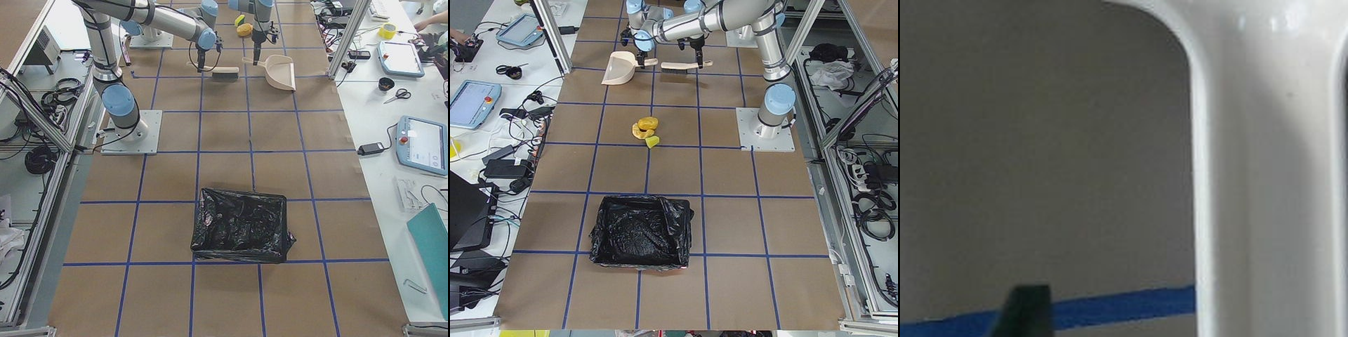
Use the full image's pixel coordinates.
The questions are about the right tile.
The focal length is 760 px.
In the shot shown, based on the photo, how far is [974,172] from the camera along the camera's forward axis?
0.744 feet

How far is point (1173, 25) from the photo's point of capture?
161mm

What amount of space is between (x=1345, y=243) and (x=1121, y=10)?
0.312 feet

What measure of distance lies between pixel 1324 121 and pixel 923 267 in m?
0.135

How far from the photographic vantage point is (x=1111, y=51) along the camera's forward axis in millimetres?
214

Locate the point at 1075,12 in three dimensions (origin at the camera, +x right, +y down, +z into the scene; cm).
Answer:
(-1.3, -4.3, 21.1)

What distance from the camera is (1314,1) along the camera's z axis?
0.525 feet

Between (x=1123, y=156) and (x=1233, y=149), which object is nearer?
(x=1233, y=149)

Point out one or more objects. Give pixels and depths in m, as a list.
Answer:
- dustpan (1268, 149): 0.153 m

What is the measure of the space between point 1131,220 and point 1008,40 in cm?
6.3

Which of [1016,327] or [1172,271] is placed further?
[1172,271]

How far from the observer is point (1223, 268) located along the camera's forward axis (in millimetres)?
150

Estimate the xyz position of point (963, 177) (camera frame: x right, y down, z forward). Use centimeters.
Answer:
(-4.6, 0.2, 22.7)

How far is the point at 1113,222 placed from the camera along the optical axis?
0.229 m

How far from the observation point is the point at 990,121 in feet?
0.730

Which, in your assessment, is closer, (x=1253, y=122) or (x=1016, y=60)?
(x=1253, y=122)

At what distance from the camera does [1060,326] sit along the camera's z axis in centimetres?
23.8
